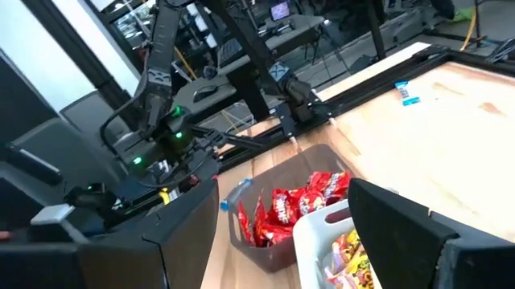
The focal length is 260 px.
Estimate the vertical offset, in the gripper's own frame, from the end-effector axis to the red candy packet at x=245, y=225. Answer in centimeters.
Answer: 21 cm down
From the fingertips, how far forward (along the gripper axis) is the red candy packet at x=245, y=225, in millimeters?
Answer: approximately 241 mm
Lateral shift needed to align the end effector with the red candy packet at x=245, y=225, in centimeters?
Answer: 4 cm left
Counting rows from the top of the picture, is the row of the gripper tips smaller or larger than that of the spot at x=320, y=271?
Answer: smaller
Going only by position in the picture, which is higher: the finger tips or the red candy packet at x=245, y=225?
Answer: the finger tips
